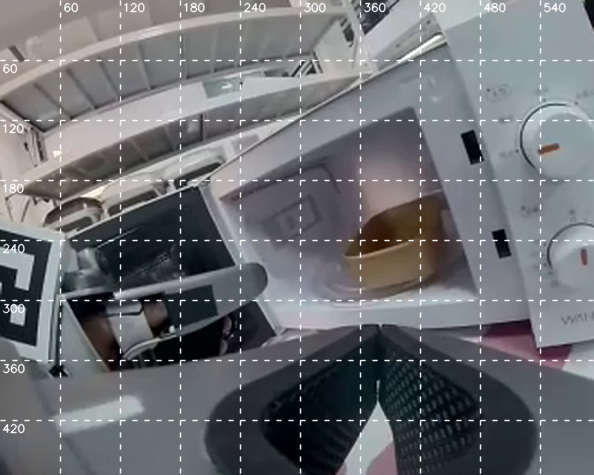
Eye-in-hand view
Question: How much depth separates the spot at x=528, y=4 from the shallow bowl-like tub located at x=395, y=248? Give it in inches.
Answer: 7.4 in

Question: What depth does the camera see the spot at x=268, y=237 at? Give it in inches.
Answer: 17.0 in

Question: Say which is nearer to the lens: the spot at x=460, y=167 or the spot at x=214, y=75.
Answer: the spot at x=460, y=167

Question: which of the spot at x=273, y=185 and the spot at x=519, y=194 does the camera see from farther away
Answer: the spot at x=273, y=185

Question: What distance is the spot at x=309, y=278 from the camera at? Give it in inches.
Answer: 17.2 in

